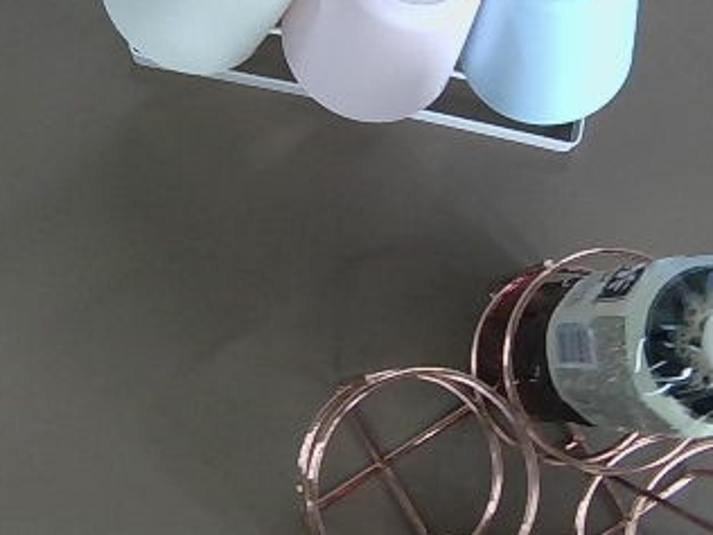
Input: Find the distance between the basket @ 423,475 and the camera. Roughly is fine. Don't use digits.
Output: five hundred thirteen millimetres
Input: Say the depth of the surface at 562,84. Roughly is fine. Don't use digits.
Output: four hundred twenty-one millimetres
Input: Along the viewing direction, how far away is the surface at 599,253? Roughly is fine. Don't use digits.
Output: five hundred thirty-three millimetres
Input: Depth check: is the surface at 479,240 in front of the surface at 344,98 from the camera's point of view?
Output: no
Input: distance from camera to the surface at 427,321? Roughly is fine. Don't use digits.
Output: five hundred twenty-two millimetres
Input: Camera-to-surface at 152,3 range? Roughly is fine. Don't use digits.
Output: four hundred millimetres
